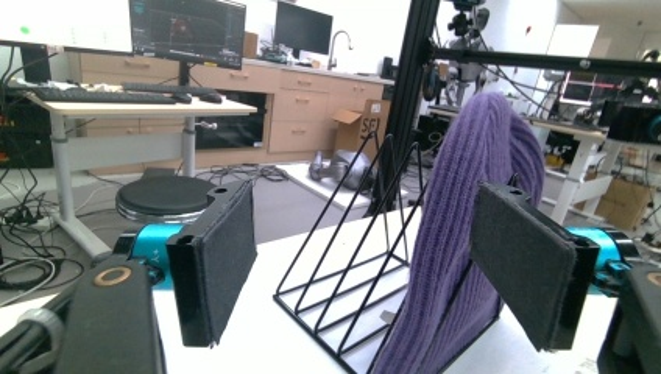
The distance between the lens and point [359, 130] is 3.01 m.
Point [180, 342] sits 0.28 m from the camera.
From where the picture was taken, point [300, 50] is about 3.31 m away.
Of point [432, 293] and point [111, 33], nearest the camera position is point [432, 293].
